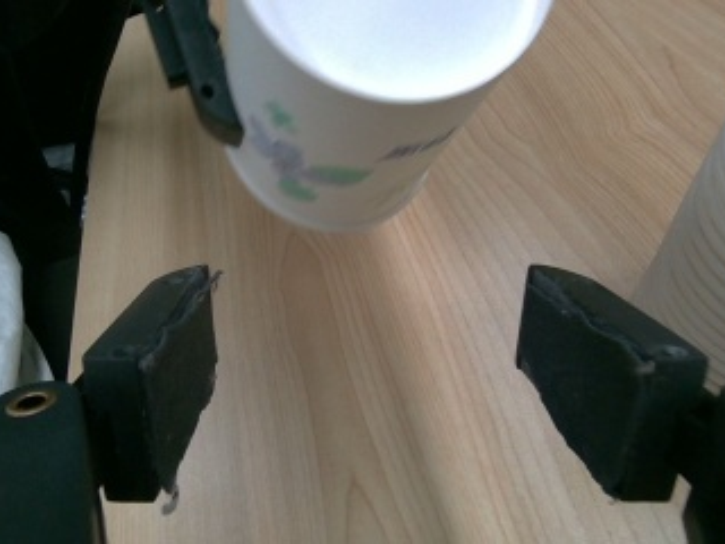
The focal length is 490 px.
Operator: Tell me the distance from the viewpoint to point [338, 304].
Robot: 227 millimetres
Operator: distance point [431, 82] and point [615, 71]
Robot: 243 millimetres
Operator: the depth at point [431, 82]?
Robot: 85 millimetres
Operator: Please tell me the depth of point [377, 481] as seen from the camera.
Robot: 182 millimetres
